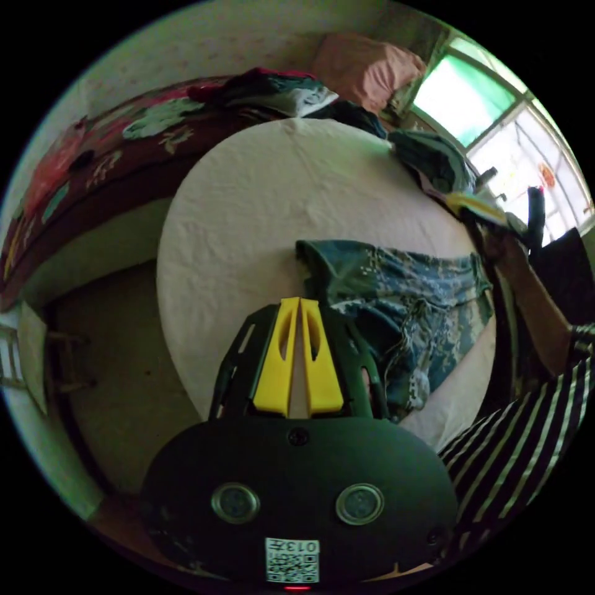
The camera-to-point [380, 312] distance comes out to 23.5 cm.
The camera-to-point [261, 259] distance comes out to 22.3 cm.
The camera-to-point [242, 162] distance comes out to 26.1 cm.
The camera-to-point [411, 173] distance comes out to 46.5 cm.
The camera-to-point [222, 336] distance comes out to 18.6 cm.
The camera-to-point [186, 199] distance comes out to 21.3 cm.
